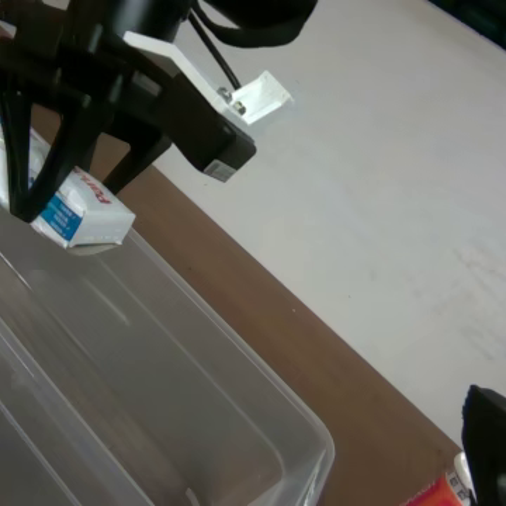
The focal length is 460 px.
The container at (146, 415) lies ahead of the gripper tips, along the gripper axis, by 6.6 inches.
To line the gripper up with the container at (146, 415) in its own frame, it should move 1.8 inches to the left and 6.4 inches down.
